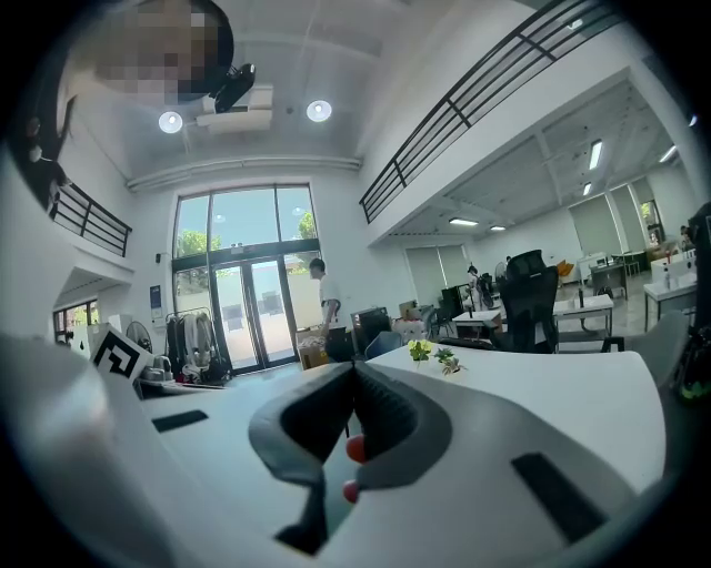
With the point at (382, 282) set to zero depth, the point at (460, 239) sits at 0.87 meters.
The depth at the point at (236, 290) is 3.14 meters.
Looking through the camera, the point at (228, 182) is about 3.08 meters away.
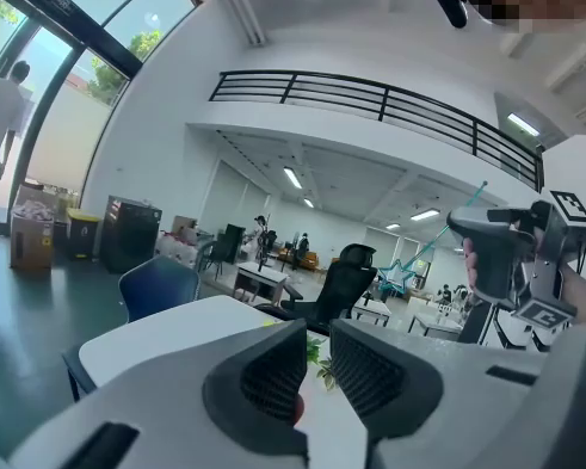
With the point at (204, 292) set to zero depth, the point at (168, 226) sits at 0.73 meters.
The depth at the point at (185, 98) is 2.42 meters.
Looking through the camera, the point at (180, 234) is about 3.26 meters away.
